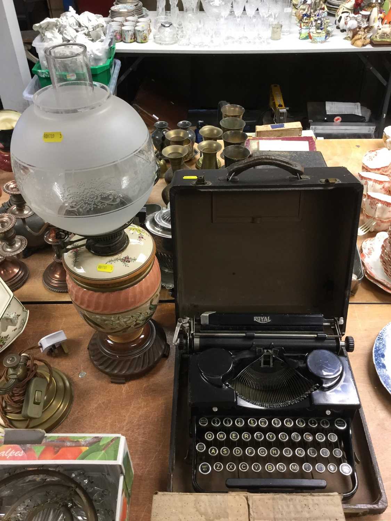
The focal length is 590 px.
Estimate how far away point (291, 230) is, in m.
1.049
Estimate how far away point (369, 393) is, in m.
1.062
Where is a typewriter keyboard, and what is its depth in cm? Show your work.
Pixel: (273, 453)
Opposite edges: (193, 452), (351, 455)
Span in pixels = sqrt((351 - 193)^2 + (455 - 452)^2) = 158 px
Actual span: about 25.5 cm
Depth = focal length * actual span / span in pixels = 590 * 25.5 / 158 = 95.2 cm
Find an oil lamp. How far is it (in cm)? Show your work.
Pixel: (94, 205)
Opposite edges: (55, 46), (136, 374)
Span in pixels = sqrt((136 - 55)^2 + (374 - 46)^2) = 338 px
Actual span: about 54.8 cm
Depth = focal length * actual span / span in pixels = 590 * 54.8 / 338 = 95.7 cm
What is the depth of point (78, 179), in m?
0.915
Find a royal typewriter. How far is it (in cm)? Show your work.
Pixel: (268, 335)
Opposite edges: (255, 158), (278, 491)
Span in pixels = sqrt((278 - 255)^2 + (491 - 158)^2) = 334 px
Actual span: about 56.4 cm
Depth = focal length * actual span / span in pixels = 590 * 56.4 / 334 = 99.6 cm
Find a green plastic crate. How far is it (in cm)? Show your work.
Pixel: (95, 71)
Opposite edges: (33, 73), (110, 68)
Span in pixels = sqrt((110 - 33)^2 + (73 - 68)^2) = 77 px
Actual span: about 26.1 cm
Depth = focal length * actual span / span in pixels = 590 * 26.1 / 77 = 200.0 cm
